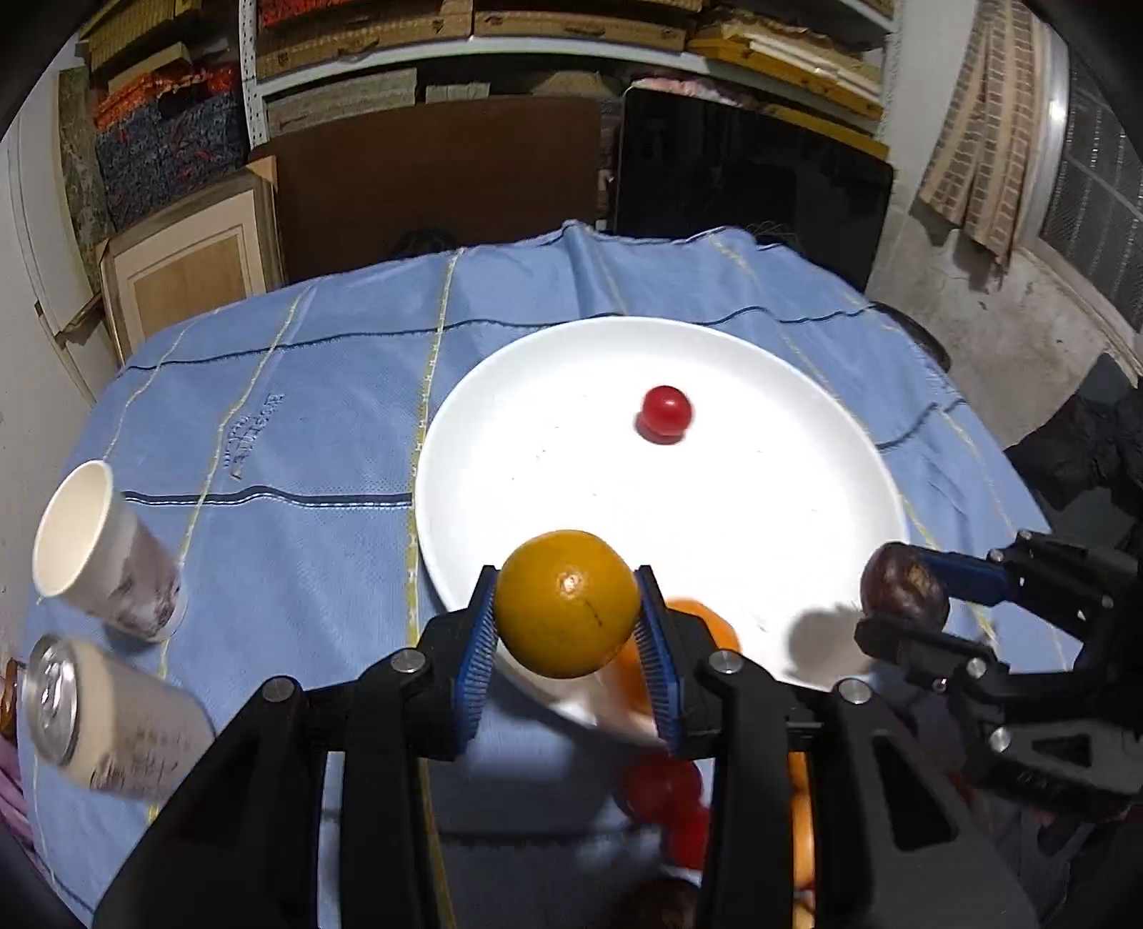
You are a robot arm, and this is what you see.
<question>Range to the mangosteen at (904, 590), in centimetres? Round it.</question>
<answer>It's about 11 centimetres away.</answer>
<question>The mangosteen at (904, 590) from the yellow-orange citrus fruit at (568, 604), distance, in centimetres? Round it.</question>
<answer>I'd say 12 centimetres.</answer>
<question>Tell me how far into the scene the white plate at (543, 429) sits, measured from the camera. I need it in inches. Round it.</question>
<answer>10 inches.</answer>
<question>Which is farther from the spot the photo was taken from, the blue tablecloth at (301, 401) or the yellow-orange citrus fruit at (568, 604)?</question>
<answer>The blue tablecloth is the farther one.</answer>
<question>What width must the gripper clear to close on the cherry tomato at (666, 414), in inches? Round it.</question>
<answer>Somewhere near 1 inch.</answer>
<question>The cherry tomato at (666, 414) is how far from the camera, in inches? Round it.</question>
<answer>9 inches or so.</answer>
